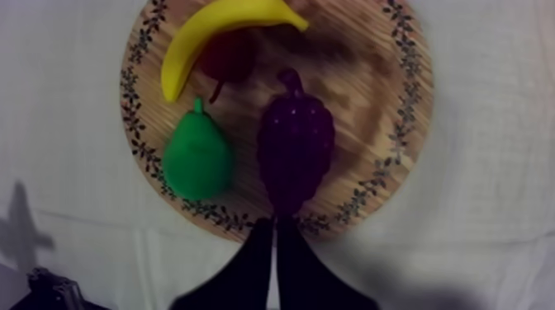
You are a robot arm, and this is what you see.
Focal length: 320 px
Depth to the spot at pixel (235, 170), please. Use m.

Estimated at 0.312 m.

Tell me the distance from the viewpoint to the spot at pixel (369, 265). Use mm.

Close to 323 mm.

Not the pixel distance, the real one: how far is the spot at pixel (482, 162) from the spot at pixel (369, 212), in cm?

Roughly 13.1 cm.

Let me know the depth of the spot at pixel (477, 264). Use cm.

Depth: 31.0 cm.

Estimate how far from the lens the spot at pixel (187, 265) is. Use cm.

The depth is 34.8 cm.

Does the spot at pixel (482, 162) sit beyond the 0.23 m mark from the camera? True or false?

true

